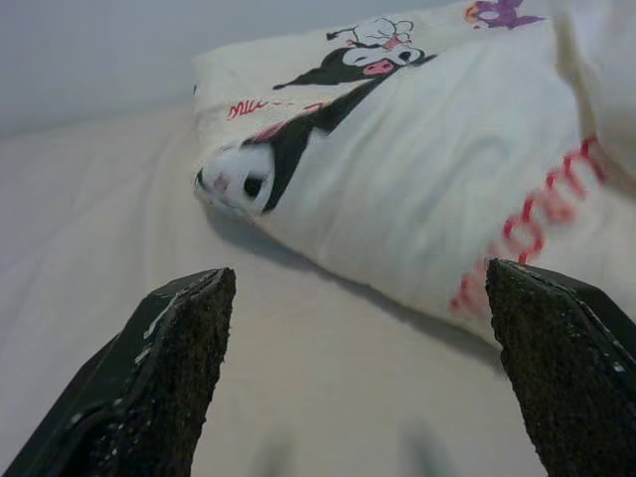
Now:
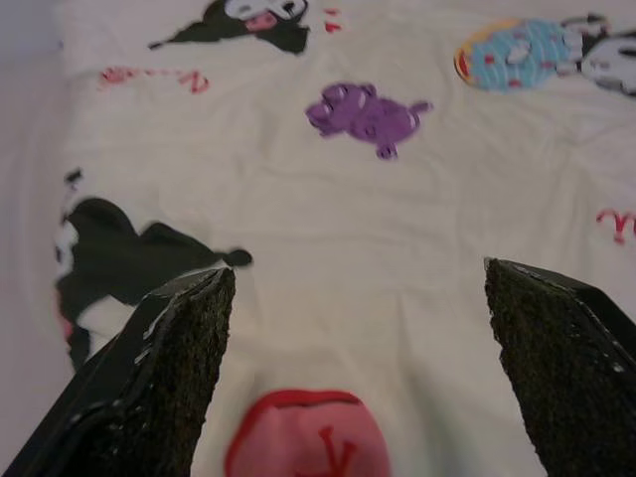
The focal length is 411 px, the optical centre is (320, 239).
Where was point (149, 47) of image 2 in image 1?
[273, 88]
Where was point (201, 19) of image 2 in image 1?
[320, 67]
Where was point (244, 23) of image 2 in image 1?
[361, 69]
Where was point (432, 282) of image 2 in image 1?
hidden
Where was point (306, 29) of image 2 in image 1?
hidden
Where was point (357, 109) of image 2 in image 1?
hidden
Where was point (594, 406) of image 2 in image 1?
on the gripper
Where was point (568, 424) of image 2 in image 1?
on the gripper
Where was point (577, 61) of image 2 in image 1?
out of view
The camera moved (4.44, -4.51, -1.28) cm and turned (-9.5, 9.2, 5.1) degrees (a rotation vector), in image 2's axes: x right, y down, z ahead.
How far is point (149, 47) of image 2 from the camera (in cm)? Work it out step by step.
Match in image 1: (273, 88)
Lens distortion: small
Corrected for the turn = (273, 88) rotated by (9.5, -9.2, -5.1) degrees = (179, 6)
Shift in y = 6 - 47 = -41 px
Pixels from centre = 6 - 239 = -233 px
Depth = (focal length * move down - pixels from centre * move ahead) / shift = (411 * (-4.51) - (-233) * (-1.28)) / (-41) = (-1853.61 - 298.24) / (-41) = -2151.85 / (-41) = 52.5 cm
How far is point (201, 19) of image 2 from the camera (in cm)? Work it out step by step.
Match in image 1: (320, 67)
Lens distortion: small
Corrected for the turn = (320, 67) rotated by (9.5, -9.2, -5.1) degrees = (230, -20)
Shift in y = -20 - 19 = -39 px
Pixels from centre = -20 - 239 = -259 px
Depth = (focal length * move down - pixels from centre * move ahead) / shift = (411 * (-4.51) - (-259) * (-1.28)) / (-39) = (-1853.61 - 331.52) / (-39) = -2185.13 / (-39) = 56.0 cm
